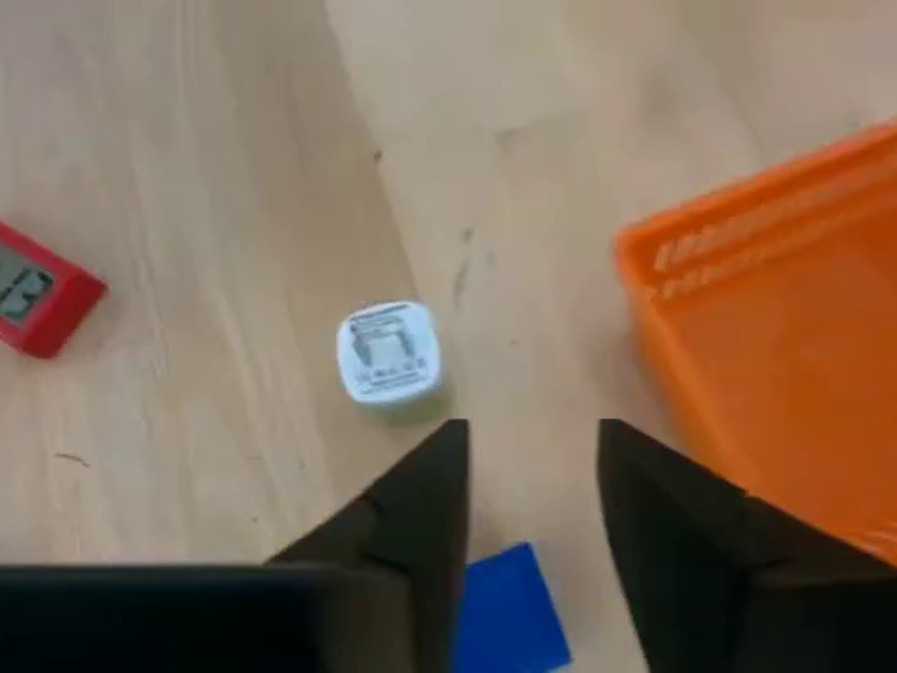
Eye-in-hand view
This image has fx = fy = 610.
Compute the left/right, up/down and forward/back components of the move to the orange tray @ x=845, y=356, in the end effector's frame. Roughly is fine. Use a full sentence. The hand-frame displacement from the fingertips to the orange tray @ x=845, y=356 is 12 centimeters right, 2 centimeters down and 9 centimeters forward.
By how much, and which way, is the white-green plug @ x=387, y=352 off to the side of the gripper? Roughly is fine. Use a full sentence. I need to move sideways to line up with the white-green plug @ x=387, y=352, and the move is 3 centimeters left.
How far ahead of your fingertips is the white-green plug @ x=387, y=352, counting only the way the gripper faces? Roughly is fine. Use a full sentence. Counting only the direction the gripper points, the white-green plug @ x=387, y=352 is ahead of the jaw tips by 7 centimeters.
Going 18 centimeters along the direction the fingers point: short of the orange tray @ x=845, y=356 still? No
